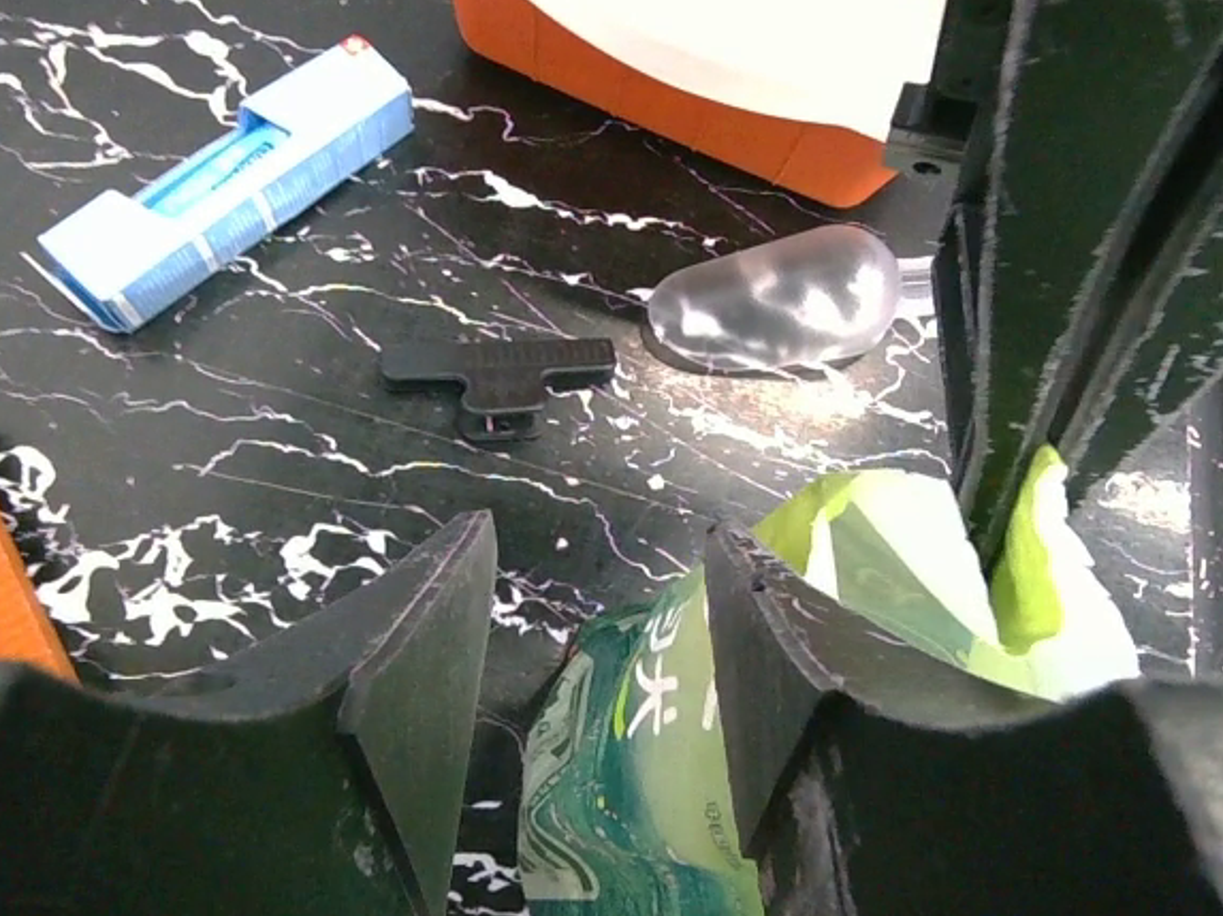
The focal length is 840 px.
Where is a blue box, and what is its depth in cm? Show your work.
Pixel: (126, 257)
Edge pixels: (69, 295), (394, 70)
Size in pixels = √((394 − 69)² + (295 − 70)²) = 395 px
Actual size ≈ 16.4 cm
Depth = focal length × actual size ÷ size in pixels = 840 × 16.4 ÷ 395 = 34.9 cm
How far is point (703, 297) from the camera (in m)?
0.39
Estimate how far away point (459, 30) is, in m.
0.40
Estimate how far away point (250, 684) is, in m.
0.07
